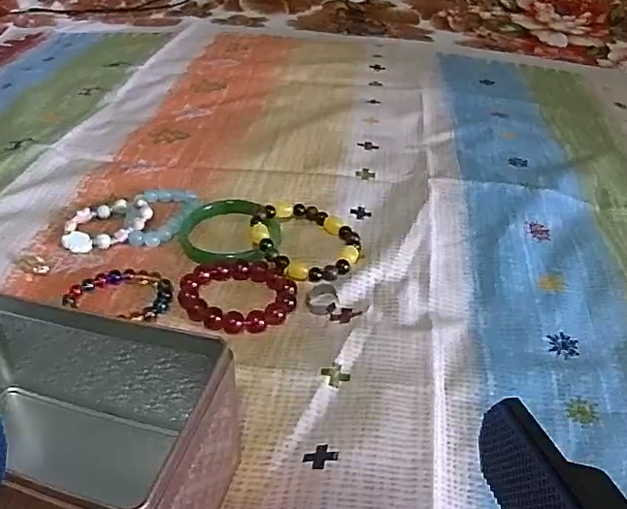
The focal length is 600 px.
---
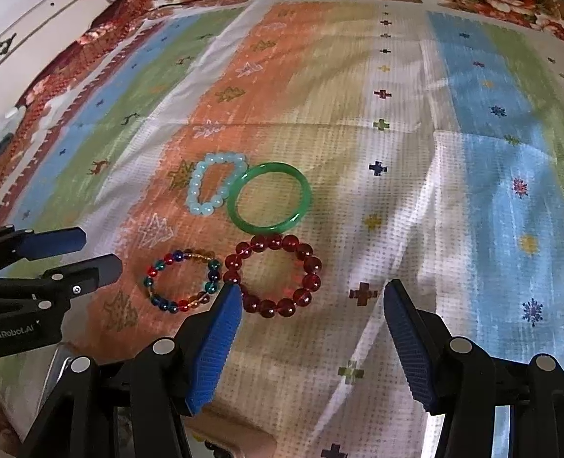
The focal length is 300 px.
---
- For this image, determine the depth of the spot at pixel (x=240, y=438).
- 124mm.
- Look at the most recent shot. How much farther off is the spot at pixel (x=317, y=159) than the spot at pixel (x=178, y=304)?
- 47mm.
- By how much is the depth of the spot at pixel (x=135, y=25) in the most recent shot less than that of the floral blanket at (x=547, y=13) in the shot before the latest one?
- 289mm.
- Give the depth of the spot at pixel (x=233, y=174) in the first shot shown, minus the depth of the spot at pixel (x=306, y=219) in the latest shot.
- 250mm.
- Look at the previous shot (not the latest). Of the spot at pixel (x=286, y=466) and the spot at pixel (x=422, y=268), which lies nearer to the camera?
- The spot at pixel (x=286, y=466).
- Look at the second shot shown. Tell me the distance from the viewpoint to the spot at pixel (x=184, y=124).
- 339mm.
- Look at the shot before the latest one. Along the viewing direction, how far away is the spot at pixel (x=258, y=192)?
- 470mm.
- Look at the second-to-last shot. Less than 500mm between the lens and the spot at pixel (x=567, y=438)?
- Yes.
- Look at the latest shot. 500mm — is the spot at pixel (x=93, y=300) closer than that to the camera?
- Yes.
